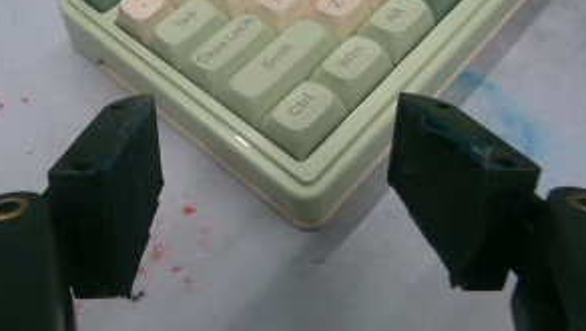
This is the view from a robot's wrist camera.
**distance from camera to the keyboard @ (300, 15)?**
around 0.154 m

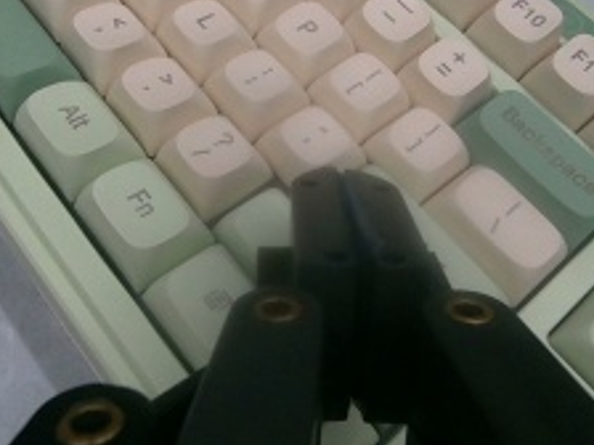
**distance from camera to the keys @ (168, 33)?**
around 0.128 m

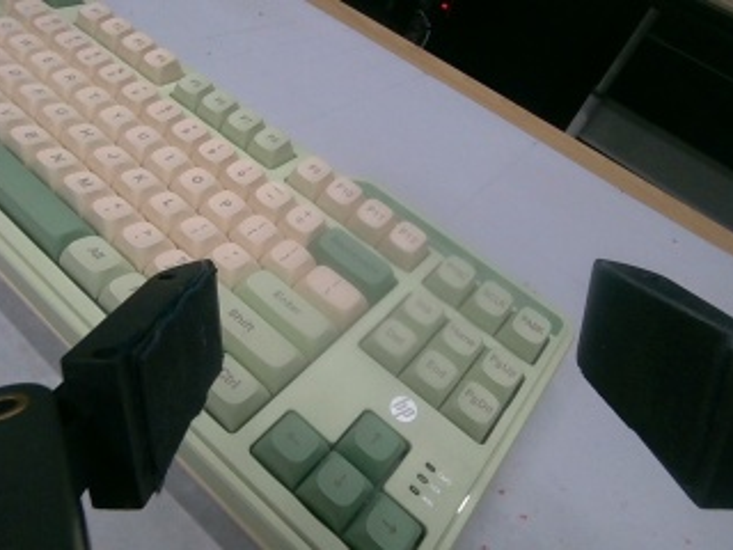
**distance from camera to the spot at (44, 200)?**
around 0.191 m

